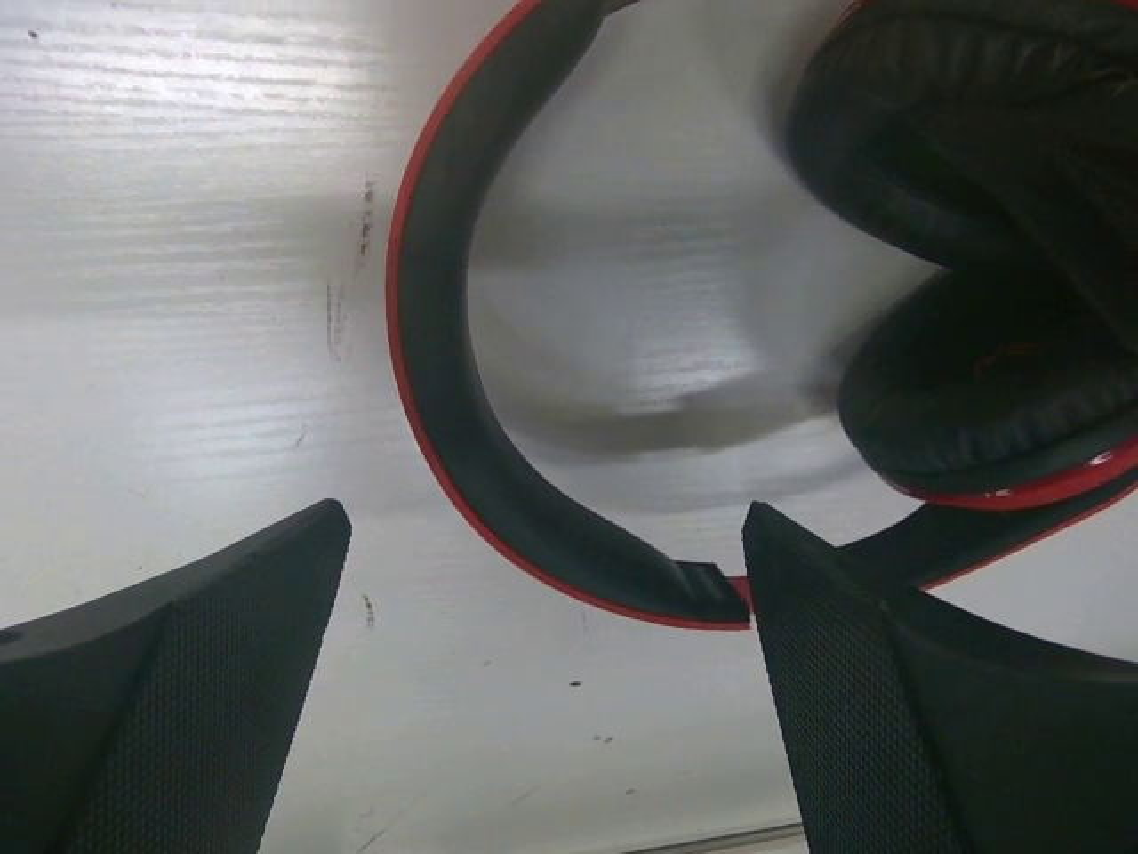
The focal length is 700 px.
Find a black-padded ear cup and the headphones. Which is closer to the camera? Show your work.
Black-padded ear cup: at (989, 383), depth ≈ 17.7 cm
Headphones: at (962, 128), depth ≈ 13.9 cm
Compare the depths: 13.9 < 17.7
Answer: headphones
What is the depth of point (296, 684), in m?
0.121
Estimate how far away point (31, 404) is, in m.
0.191
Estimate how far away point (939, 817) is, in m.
0.074
